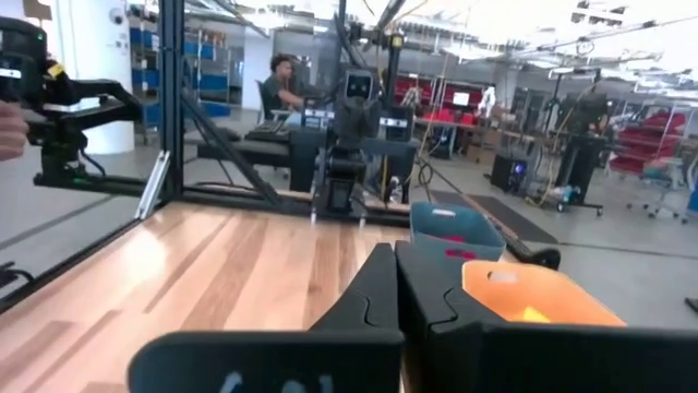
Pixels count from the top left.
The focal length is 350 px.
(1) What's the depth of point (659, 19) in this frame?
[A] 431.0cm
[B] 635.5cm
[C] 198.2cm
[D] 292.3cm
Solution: A
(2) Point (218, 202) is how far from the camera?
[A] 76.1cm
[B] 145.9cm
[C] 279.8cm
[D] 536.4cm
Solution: A
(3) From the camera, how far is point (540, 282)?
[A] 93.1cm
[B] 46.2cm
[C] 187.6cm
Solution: B
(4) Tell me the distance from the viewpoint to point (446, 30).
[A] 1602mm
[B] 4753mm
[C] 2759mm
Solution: B
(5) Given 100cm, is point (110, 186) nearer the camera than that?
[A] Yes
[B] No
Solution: A
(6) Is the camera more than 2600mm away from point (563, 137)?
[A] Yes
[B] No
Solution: A
